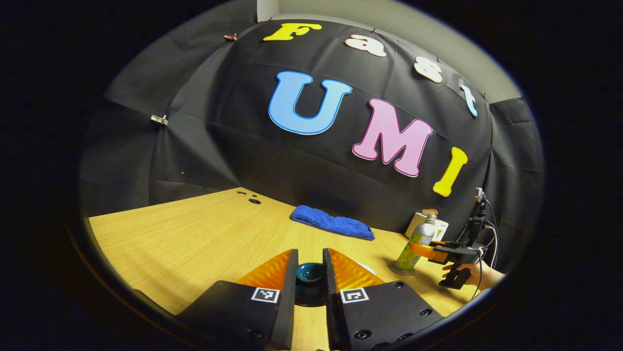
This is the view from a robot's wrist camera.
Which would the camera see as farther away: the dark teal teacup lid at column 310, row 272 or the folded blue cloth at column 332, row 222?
The folded blue cloth.
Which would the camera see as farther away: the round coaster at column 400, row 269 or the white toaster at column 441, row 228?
The white toaster.
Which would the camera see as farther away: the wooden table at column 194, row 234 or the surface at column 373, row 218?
The surface at column 373, row 218.
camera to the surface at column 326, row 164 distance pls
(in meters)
0.698 m.
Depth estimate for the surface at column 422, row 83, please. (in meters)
0.608 m.
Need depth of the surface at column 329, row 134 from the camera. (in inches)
26.2 in.
